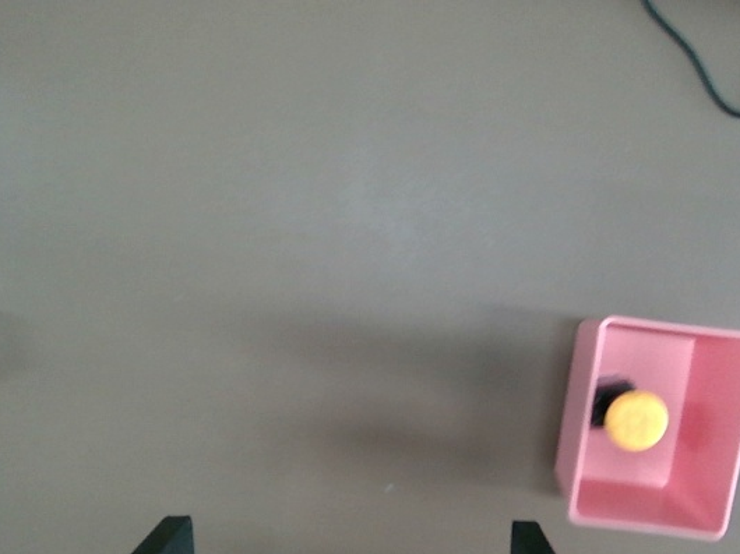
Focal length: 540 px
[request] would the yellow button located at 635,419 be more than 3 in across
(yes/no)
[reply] no
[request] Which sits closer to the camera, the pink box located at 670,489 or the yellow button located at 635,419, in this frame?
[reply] the yellow button
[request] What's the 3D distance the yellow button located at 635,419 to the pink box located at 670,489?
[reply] 4.9 in
